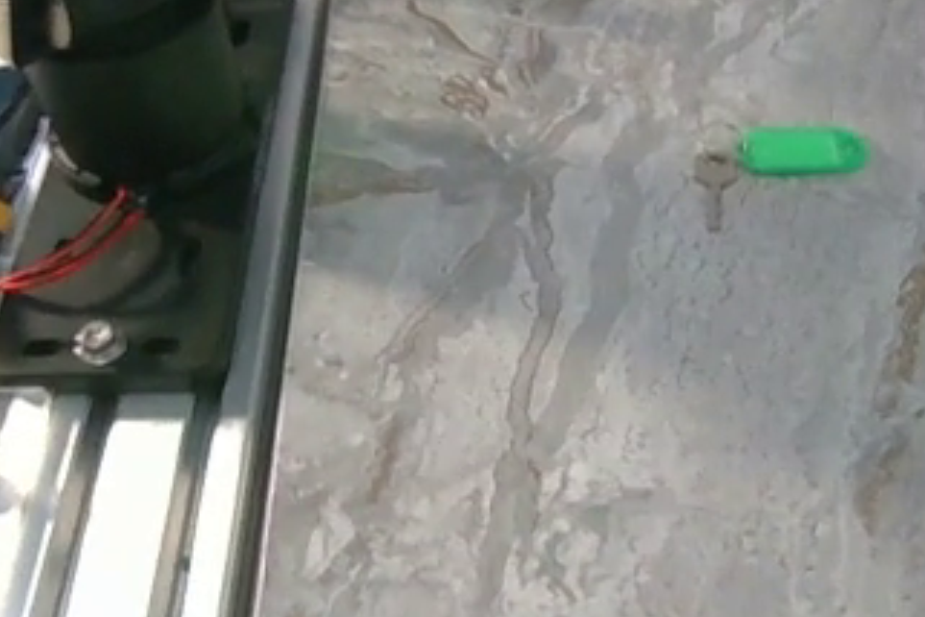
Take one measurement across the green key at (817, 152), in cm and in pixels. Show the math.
True size ≈ 4.8 cm
Edge pixels: (739, 152), (868, 152)
Size in pixels = 868 − 739 = 129 px
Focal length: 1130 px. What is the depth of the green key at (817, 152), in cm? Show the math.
Depth = focal length × true size / size in pixels = 1130 × 4.8 / 129 = 42.0 cm
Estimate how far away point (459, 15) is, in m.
0.449
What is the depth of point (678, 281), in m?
0.367
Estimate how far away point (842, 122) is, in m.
0.419
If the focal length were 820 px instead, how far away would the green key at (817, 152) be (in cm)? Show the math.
Depth = focal length × true size / size in pixels = 820 × 4.8 / 129 = 30.5 cm
